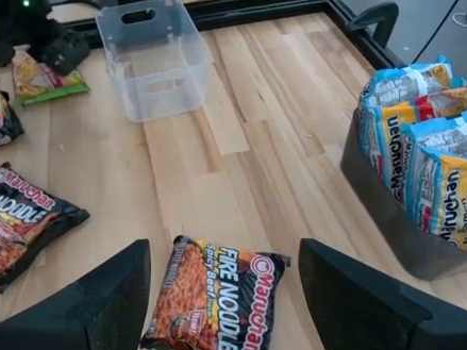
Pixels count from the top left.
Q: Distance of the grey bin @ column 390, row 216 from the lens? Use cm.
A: around 36.7cm
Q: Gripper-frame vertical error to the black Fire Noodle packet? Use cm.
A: 15.0cm down
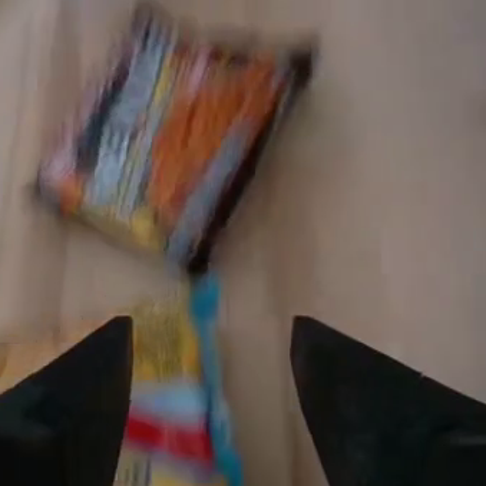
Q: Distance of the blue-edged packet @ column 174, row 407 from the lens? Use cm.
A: around 16.8cm
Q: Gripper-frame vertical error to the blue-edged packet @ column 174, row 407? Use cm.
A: 5.2cm down
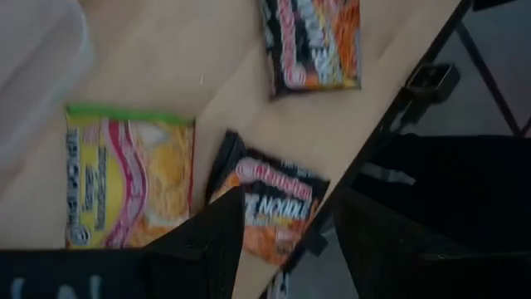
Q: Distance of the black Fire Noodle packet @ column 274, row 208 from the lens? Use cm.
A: around 29.7cm
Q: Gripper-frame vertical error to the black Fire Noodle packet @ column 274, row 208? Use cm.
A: 10.4cm down
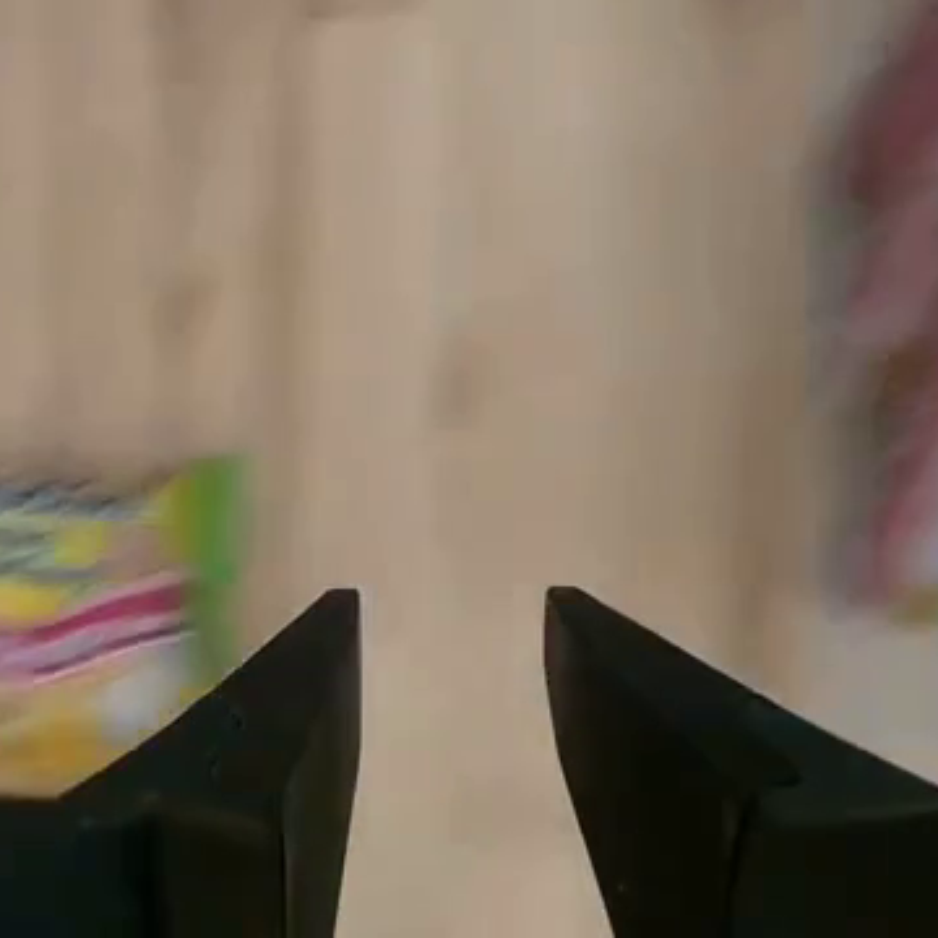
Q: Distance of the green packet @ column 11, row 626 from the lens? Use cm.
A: around 24.9cm
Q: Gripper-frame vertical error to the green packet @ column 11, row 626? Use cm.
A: 7.3cm down
